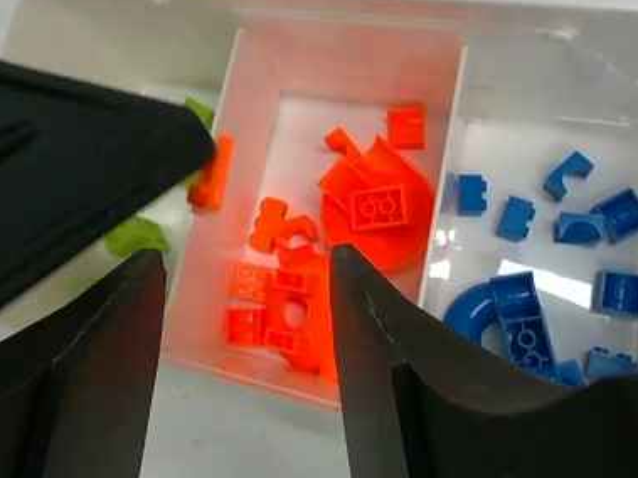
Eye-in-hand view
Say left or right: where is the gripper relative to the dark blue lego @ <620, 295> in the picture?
left
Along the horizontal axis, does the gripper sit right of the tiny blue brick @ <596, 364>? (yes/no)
No.
